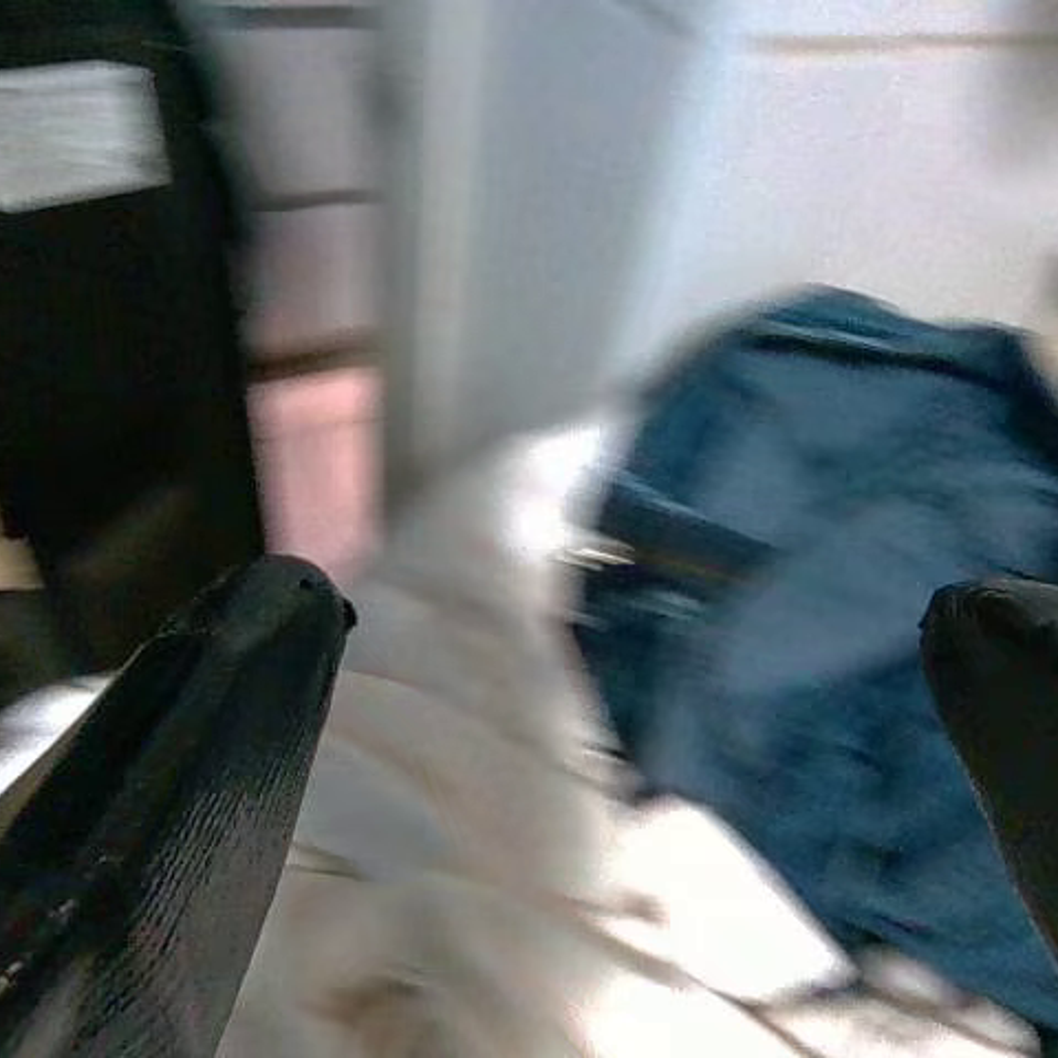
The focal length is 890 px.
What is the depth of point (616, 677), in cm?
25.9
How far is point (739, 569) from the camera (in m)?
0.28
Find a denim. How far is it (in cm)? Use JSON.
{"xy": [851, 457], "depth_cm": 29.1}
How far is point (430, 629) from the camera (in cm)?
23.1
